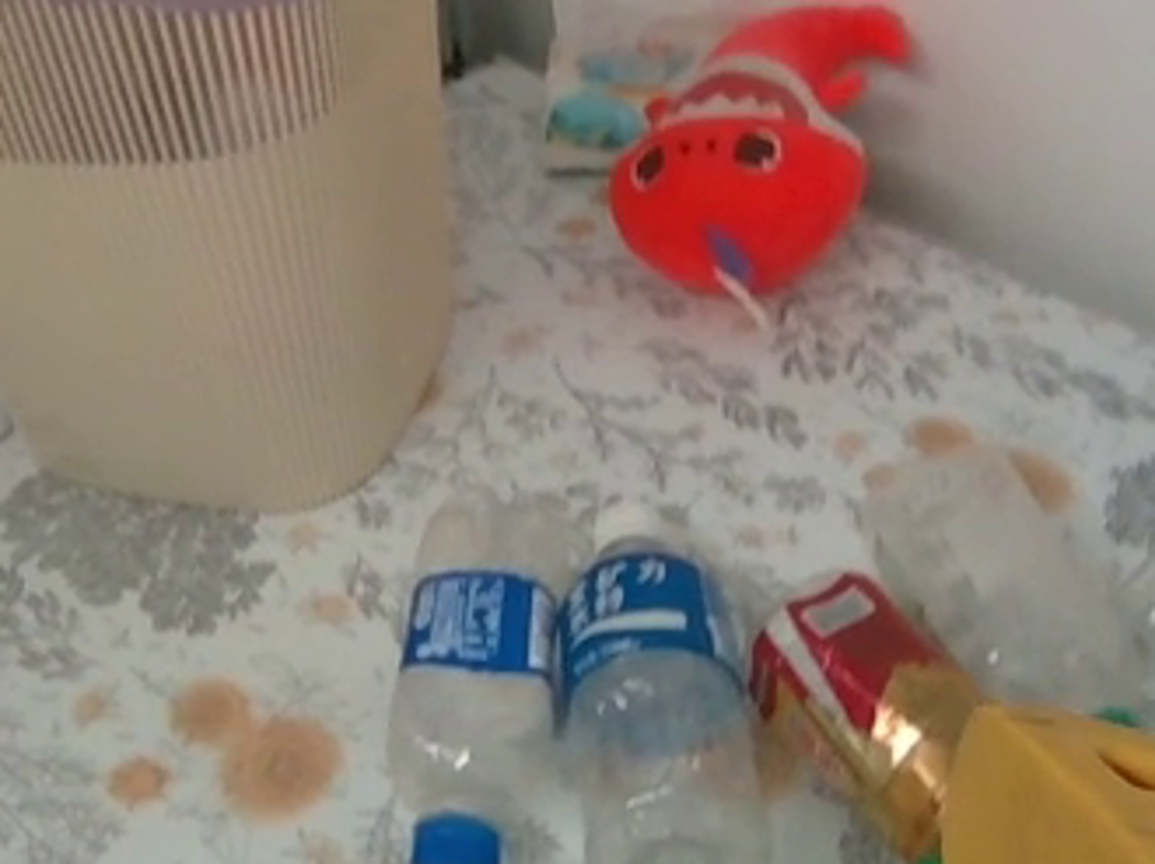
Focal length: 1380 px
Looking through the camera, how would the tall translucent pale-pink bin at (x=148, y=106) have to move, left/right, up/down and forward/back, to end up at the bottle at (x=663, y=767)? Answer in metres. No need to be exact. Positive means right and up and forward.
0.18, -0.22, -0.05
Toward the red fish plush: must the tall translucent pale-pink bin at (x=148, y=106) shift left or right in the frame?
right
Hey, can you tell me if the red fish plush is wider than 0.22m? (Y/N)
N
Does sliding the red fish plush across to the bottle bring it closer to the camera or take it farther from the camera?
closer
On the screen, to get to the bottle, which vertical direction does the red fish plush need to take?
down
